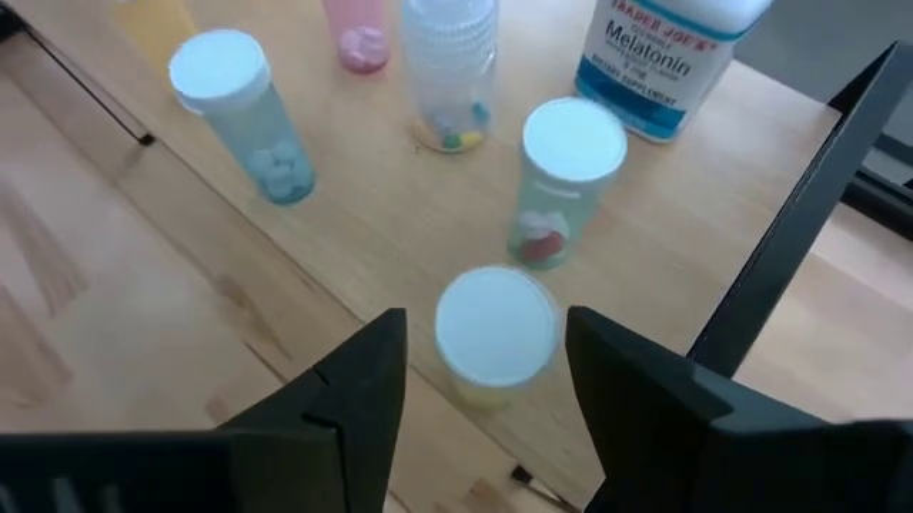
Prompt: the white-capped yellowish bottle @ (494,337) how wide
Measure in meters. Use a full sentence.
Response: Edge to edge, the white-capped yellowish bottle @ (494,337) spans 0.027 m.

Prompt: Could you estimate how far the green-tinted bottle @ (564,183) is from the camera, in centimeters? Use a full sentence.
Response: The range from the camera to the green-tinted bottle @ (564,183) is 11.4 cm.

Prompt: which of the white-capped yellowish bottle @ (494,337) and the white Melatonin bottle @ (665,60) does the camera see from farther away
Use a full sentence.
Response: Checking the white-capped yellowish bottle @ (494,337) against the white Melatonin bottle @ (665,60), the farther from the camera turns out to be the white Melatonin bottle.

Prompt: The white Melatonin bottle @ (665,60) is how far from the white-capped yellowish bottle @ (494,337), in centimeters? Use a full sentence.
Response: The white-capped yellowish bottle @ (494,337) and the white Melatonin bottle @ (665,60) are 12.0 cm apart.

